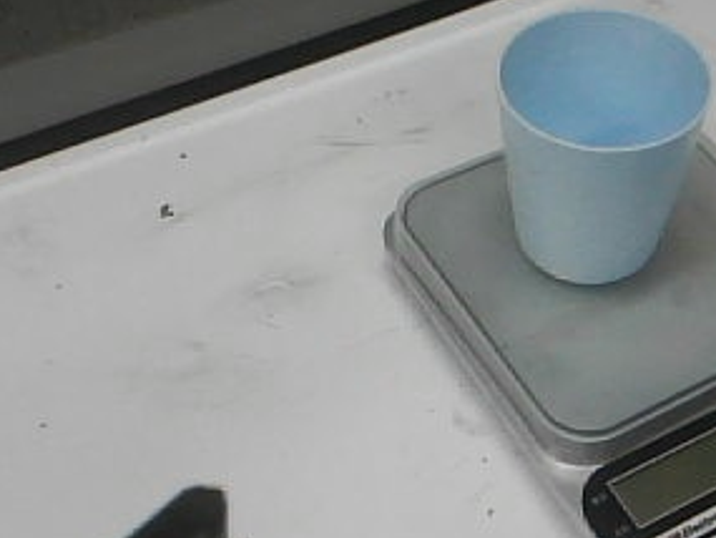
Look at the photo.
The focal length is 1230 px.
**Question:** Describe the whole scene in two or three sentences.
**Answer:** A light blue cup stands on the platform of a silver-grey digital scale at the right of the photo. The scale rests on a white, slightly marked surface with a dark area beyond its far edge. A dark tip pokes into view at the bottom left.

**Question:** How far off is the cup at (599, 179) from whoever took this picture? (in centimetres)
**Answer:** It's about 40.7 cm away.

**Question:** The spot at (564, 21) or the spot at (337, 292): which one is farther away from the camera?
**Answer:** I'd go with the spot at (337, 292).

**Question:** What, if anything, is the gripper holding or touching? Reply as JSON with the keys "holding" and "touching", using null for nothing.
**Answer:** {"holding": null, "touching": null}

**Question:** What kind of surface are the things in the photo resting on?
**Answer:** They are on a flat white surface with some dark specks and smudges.

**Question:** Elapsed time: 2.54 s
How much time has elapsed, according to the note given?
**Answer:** 2.54 s

